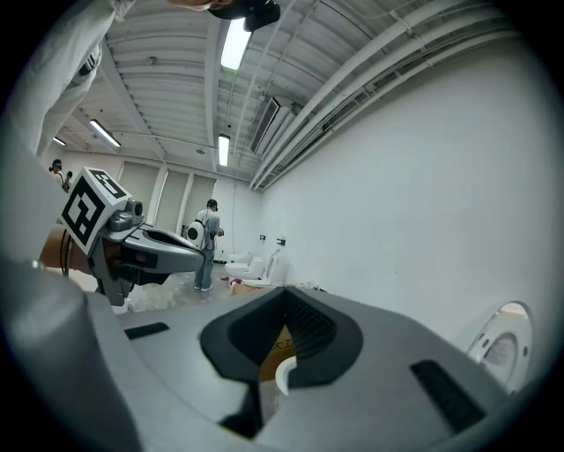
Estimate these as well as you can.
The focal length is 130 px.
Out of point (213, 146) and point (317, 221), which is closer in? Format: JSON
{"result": "point (317, 221)"}

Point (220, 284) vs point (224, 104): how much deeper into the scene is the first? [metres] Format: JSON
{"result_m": 0.81}

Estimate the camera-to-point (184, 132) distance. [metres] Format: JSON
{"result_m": 2.12}

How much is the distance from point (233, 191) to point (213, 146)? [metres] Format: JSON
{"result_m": 1.81}

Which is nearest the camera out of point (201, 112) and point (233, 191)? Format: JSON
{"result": "point (201, 112)"}

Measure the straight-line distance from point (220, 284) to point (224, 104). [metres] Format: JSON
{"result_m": 3.15}

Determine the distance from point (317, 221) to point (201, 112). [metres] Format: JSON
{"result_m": 2.56}

